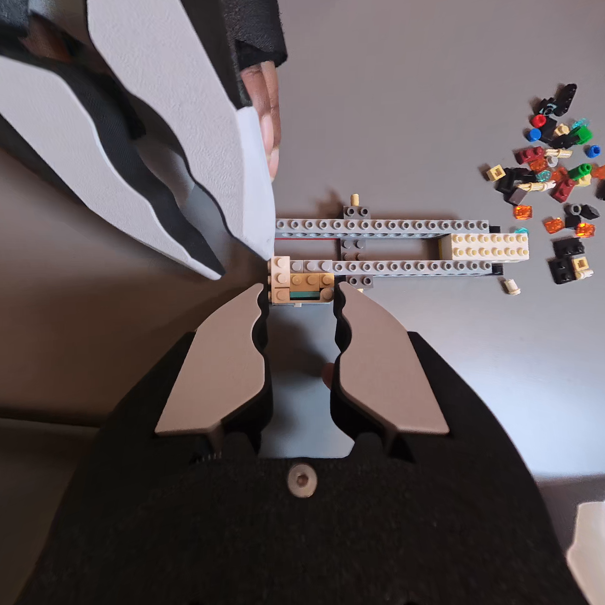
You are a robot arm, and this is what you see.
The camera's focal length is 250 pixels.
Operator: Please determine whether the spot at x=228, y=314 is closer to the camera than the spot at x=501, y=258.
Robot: Yep
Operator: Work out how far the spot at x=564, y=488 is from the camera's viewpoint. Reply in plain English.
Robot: The spot at x=564, y=488 is at a depth of 6.2 inches.
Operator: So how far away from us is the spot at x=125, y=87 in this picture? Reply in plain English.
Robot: The distance from the camera to the spot at x=125, y=87 is 2.9 inches.
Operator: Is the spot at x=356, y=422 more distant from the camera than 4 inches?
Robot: Nope
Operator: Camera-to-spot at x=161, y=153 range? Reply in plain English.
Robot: Relative to the camera, the spot at x=161, y=153 sits at a depth of 6.0 inches.
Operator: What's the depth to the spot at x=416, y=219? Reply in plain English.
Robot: In this image, the depth of the spot at x=416, y=219 is roughly 6.4 inches.
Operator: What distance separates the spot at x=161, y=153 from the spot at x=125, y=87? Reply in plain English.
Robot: In the real scene, the spot at x=161, y=153 and the spot at x=125, y=87 are separated by 3.6 inches, point to point.
